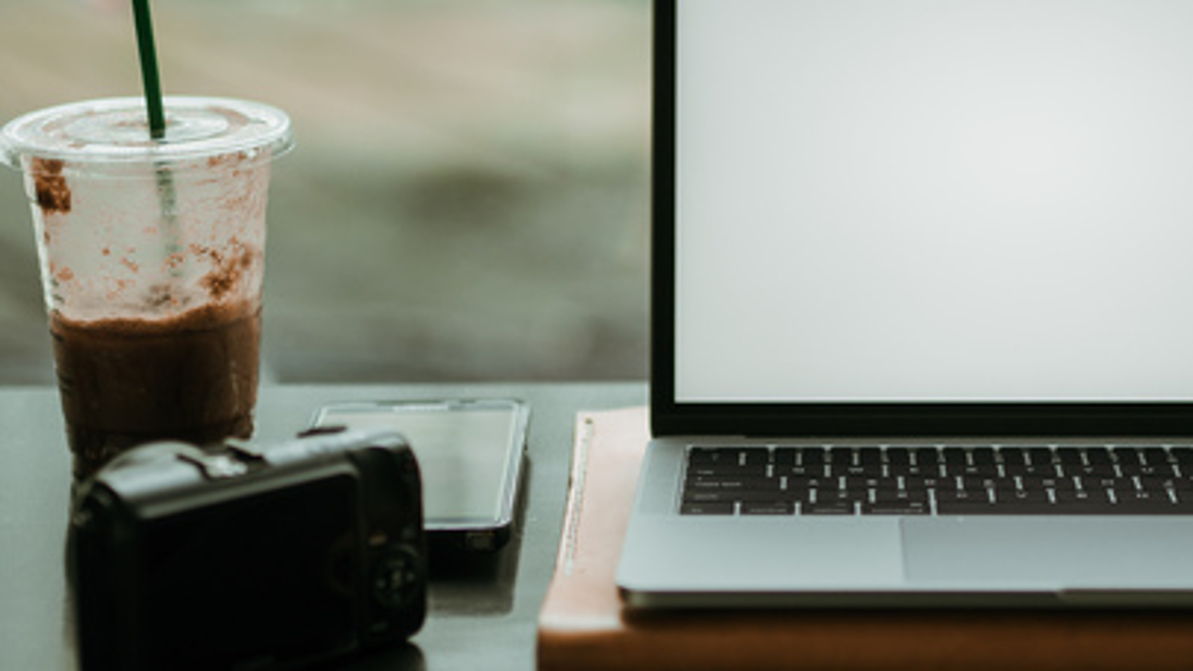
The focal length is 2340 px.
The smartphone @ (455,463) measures 0.08 metres across.
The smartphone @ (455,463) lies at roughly 0.83 metres from the camera.
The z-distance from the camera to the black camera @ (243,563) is 0.68 metres.
